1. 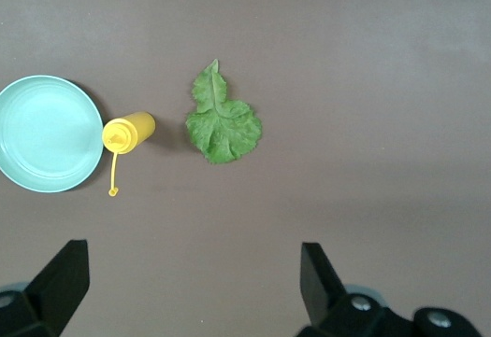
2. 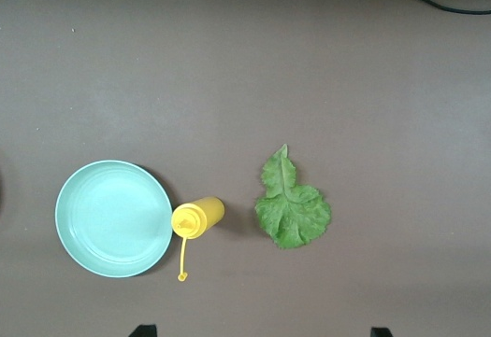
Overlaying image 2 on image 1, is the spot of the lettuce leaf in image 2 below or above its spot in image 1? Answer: below
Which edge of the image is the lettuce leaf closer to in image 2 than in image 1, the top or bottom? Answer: bottom
